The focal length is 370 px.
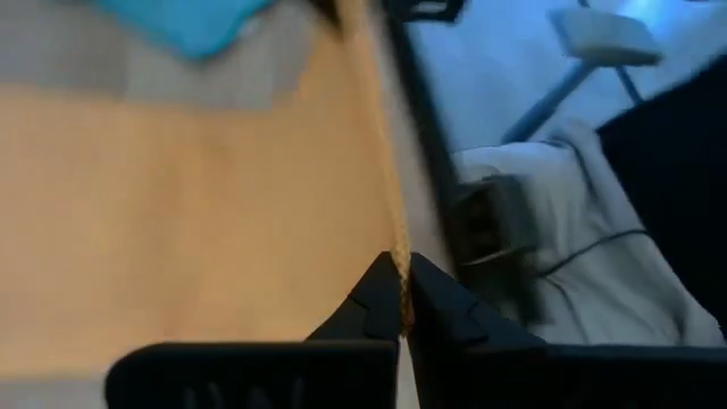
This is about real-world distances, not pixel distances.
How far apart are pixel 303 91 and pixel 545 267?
17.85 inches

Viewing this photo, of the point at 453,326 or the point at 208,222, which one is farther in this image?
the point at 208,222

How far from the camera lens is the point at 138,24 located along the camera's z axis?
24.6 centimetres

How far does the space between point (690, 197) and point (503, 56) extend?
1080 millimetres

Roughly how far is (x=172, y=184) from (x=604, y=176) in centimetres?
62.7

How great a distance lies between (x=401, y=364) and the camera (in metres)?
0.21

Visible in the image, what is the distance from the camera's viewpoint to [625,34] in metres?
0.52

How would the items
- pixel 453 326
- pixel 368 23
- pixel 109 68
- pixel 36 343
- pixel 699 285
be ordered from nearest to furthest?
pixel 453 326
pixel 36 343
pixel 109 68
pixel 368 23
pixel 699 285

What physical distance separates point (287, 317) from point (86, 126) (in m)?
0.16

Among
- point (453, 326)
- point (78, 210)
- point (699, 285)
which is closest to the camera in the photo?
point (453, 326)

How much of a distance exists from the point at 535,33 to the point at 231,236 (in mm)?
1742

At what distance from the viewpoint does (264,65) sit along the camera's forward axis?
0.26m

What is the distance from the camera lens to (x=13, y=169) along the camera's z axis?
0.20 meters

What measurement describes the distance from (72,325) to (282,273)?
0.338 feet

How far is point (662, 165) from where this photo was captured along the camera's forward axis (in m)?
0.56

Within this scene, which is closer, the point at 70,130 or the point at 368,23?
the point at 70,130

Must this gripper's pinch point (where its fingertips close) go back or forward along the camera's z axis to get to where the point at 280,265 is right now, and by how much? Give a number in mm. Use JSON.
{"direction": "forward", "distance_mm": 105}

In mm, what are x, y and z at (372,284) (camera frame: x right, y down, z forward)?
(1, 17, 81)

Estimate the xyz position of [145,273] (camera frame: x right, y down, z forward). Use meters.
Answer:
(-0.118, 0.035, 0.194)

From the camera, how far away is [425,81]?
0.30 m

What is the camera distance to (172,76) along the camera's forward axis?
0.786 ft

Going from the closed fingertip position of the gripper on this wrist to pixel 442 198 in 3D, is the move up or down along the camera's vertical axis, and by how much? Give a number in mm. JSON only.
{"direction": "up", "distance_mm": 26}

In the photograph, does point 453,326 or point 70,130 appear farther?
point 70,130

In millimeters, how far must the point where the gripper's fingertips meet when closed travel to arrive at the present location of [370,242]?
122

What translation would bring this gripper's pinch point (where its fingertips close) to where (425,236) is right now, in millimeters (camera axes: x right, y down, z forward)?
(29, 0, 137)

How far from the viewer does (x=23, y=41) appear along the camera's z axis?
0.22 metres

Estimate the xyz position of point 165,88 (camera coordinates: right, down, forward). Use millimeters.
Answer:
(-130, -77, 235)
